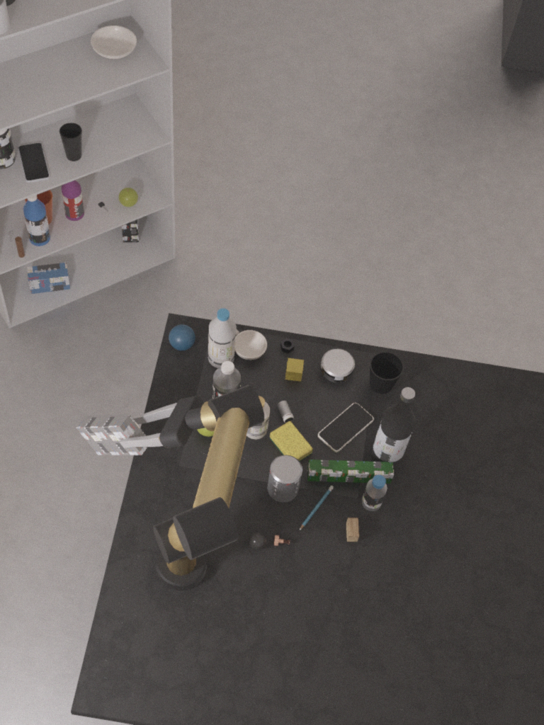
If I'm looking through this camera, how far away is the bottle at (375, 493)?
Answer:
~2.37 meters
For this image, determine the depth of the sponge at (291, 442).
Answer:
~2.49 meters
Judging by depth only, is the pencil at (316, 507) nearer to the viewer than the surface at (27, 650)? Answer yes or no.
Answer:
yes
